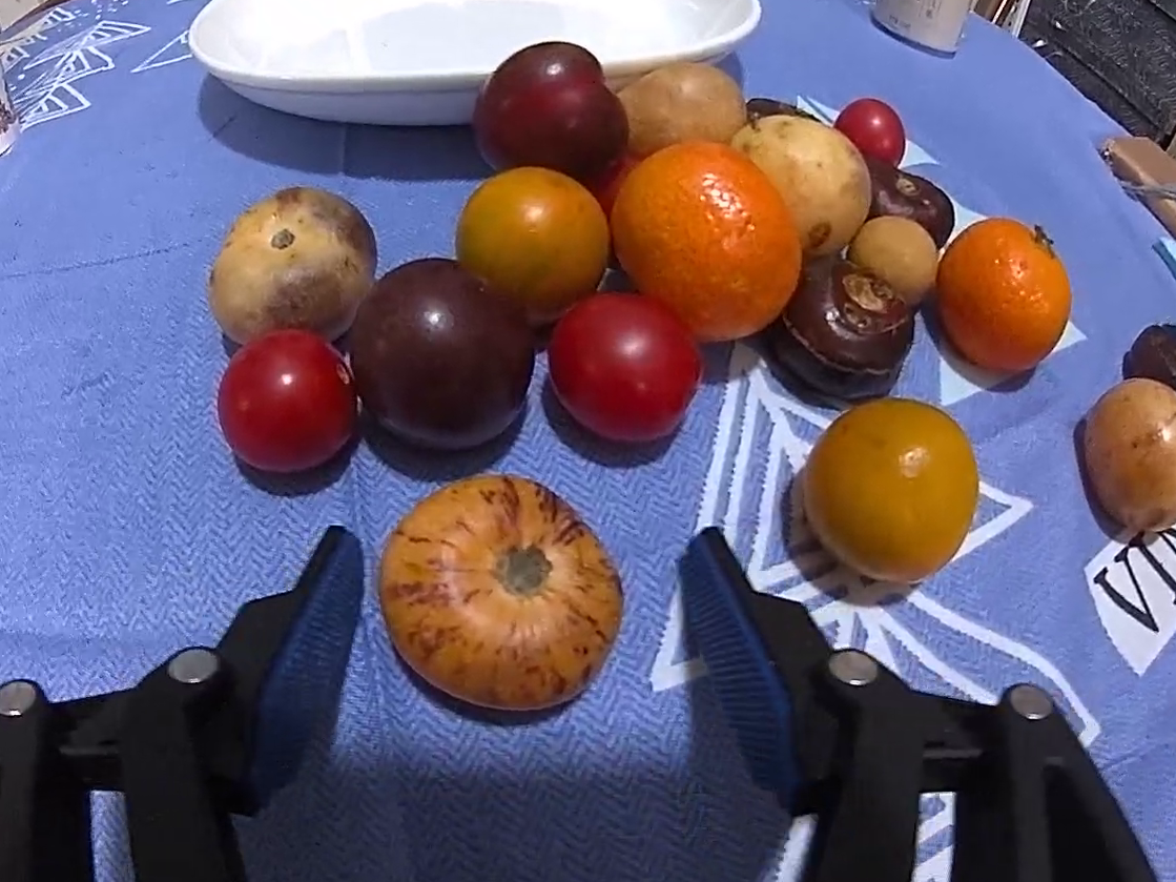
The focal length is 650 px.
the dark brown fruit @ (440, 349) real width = 0.038 meters
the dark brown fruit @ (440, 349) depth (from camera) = 0.119 meters
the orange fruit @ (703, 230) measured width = 0.046 meters
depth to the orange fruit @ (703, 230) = 0.129 meters
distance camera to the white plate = 0.278 meters
